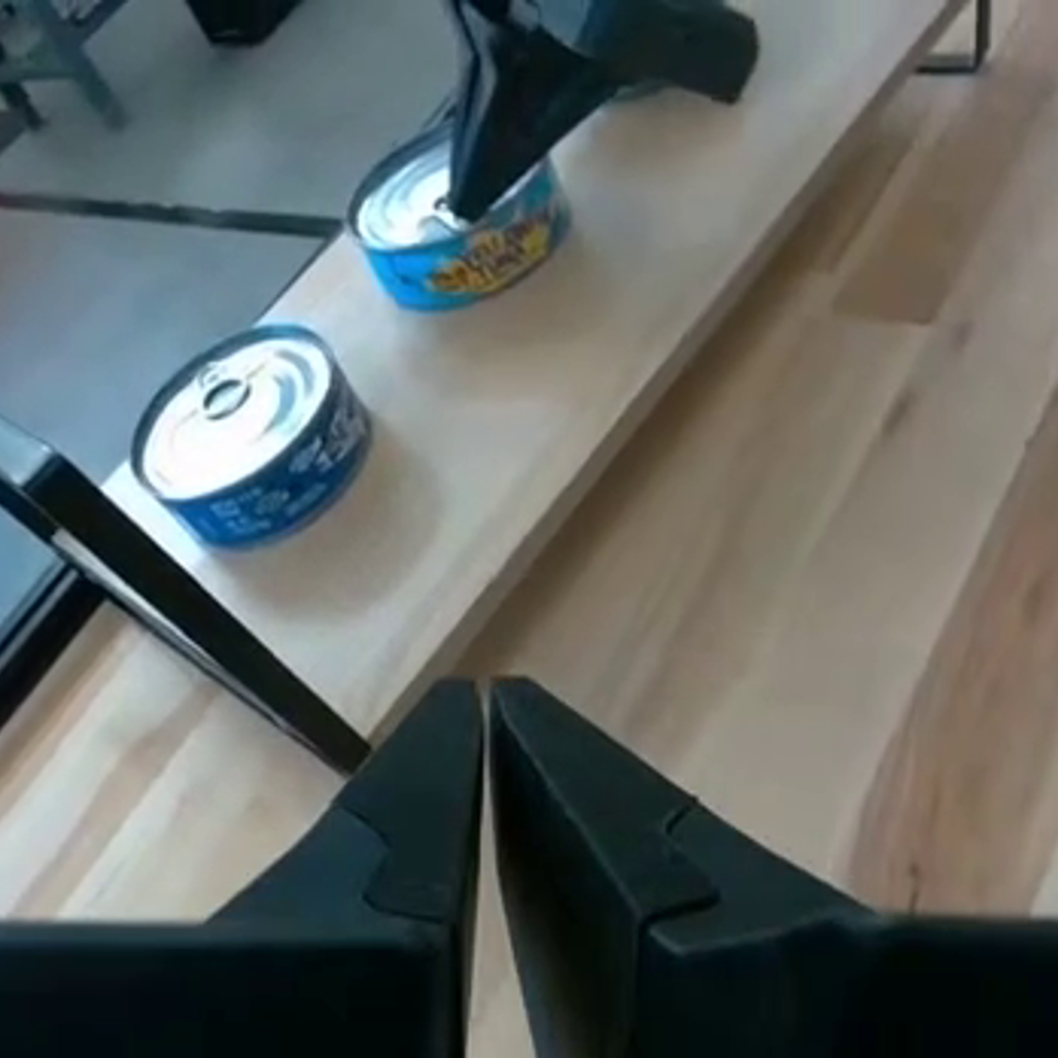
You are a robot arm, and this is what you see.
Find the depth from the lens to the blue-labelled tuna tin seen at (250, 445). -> 34.6 centimetres or so.
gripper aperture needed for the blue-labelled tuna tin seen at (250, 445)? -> Just about 7.8 centimetres.
